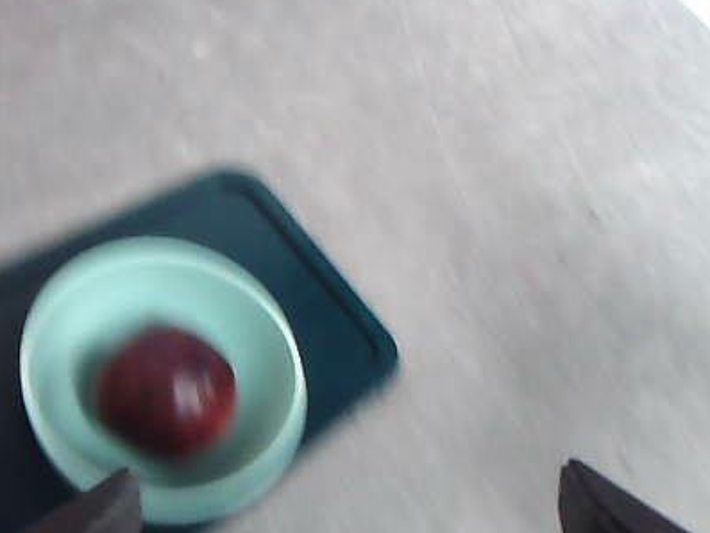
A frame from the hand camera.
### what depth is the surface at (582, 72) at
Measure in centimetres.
72.6 cm

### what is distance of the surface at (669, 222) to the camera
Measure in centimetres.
66.2 cm

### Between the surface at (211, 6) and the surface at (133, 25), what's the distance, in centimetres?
6.6 cm

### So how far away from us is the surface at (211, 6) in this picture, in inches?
22.6 in

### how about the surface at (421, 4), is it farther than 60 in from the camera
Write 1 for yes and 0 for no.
0

